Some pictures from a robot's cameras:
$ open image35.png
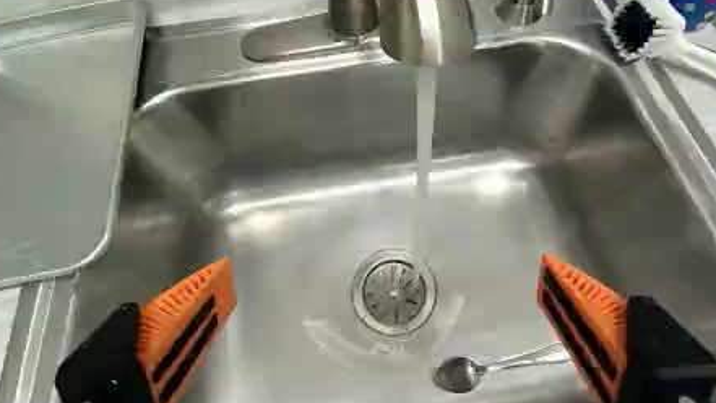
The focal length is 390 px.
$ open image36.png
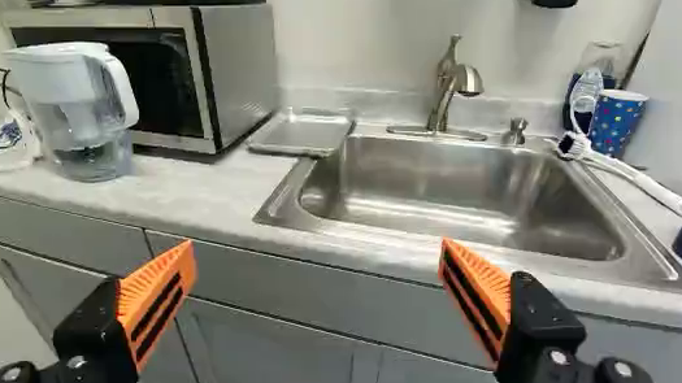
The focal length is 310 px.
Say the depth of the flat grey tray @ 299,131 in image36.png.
83.2 cm

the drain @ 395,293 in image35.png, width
11.1 cm

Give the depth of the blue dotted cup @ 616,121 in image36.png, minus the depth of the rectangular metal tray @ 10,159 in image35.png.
28.3 cm

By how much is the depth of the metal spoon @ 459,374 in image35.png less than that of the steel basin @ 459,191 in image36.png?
36.3 cm

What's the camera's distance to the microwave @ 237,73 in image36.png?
71.7 cm

